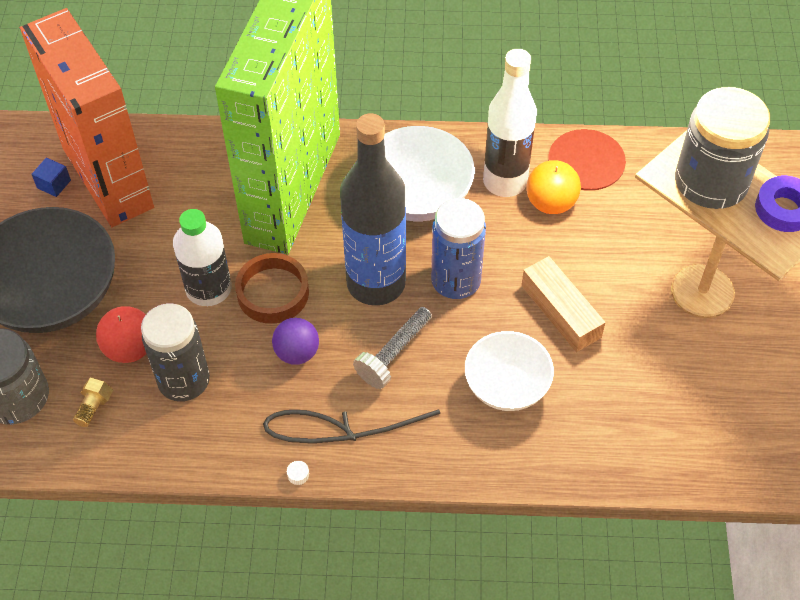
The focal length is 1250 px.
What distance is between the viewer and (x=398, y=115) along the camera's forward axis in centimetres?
283.6

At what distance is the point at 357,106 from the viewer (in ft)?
9.354

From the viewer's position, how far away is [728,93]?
1.340 m

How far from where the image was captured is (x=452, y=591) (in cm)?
222.3

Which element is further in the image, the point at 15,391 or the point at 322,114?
the point at 322,114

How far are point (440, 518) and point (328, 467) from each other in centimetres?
89.0

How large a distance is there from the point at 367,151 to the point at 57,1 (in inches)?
76.78

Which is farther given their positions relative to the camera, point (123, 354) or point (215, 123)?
point (215, 123)

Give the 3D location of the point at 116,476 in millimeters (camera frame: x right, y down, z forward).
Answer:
(-328, 204, 1443)

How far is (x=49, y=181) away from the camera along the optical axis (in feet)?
5.382

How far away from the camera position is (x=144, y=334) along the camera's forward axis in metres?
1.397

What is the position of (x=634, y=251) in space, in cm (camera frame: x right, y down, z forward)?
(30.4, -6.3, 161.4)

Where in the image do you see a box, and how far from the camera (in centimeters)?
(279,116), 142.5 centimeters

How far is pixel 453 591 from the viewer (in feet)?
7.293

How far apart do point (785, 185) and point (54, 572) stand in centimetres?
148.9

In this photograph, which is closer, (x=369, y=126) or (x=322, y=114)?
(x=369, y=126)

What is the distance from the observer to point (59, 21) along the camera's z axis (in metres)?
1.522

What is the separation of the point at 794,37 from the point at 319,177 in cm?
172.6
